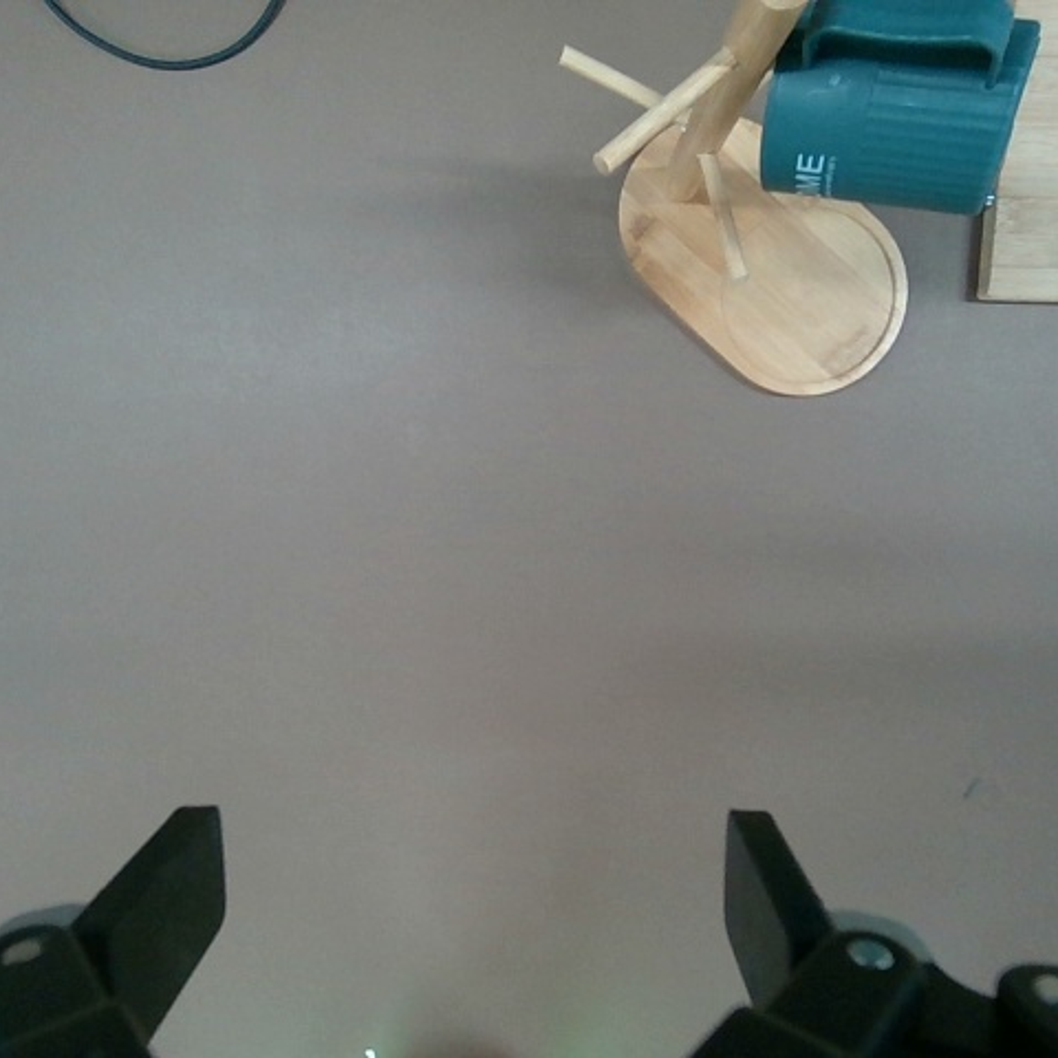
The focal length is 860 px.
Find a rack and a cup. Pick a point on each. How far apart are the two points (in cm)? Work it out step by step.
Rack: at (783, 298), depth ~ 59.1 cm
Cup: at (895, 122), depth ~ 35.1 cm
Difference across the image ~ 2.6 cm
Depth difference = 59.1 - 35.1 = 24.0 cm
Distance = sqrt(difference across the image**2 + depth difference**2) = sqrt(2.6**2 + 24.0**2) = 24.1 cm
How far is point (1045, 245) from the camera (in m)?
0.571
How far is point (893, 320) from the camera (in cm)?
58.9
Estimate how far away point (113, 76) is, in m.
0.596
